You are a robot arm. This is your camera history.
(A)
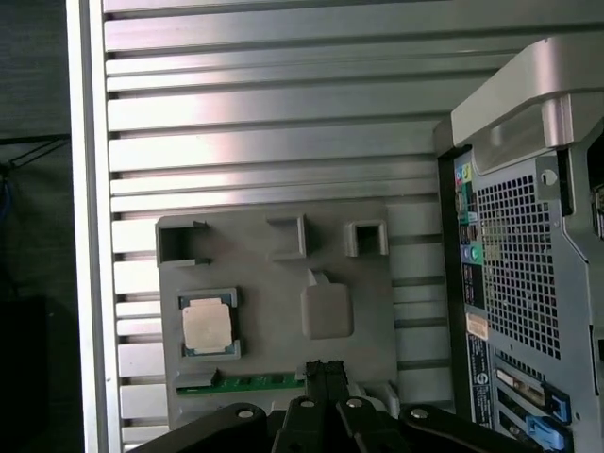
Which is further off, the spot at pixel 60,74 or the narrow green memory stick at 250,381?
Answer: Looks like the spot at pixel 60,74.
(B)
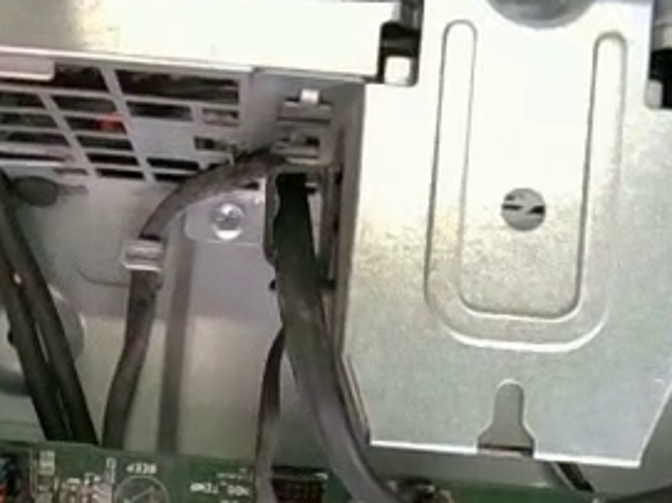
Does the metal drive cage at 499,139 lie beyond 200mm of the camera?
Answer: nope
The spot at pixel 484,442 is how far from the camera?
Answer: I'd estimate 143mm.
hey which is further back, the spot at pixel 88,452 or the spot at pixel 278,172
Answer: The spot at pixel 88,452, by depth.
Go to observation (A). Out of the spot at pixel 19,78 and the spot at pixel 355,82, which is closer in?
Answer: The spot at pixel 355,82 is closer.
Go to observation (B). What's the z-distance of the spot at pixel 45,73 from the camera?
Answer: About 150mm.
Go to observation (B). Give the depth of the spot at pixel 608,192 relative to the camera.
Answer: 149mm, roughly.
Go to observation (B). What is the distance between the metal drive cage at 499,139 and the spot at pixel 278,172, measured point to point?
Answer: About 38mm, straight-line.
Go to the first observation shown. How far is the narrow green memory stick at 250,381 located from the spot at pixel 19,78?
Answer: I'd say 1439mm.
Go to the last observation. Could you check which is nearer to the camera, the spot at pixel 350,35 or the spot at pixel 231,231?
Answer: The spot at pixel 350,35, it seems.
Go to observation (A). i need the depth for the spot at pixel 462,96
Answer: Roughly 362mm.
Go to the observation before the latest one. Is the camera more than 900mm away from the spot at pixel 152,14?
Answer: nope
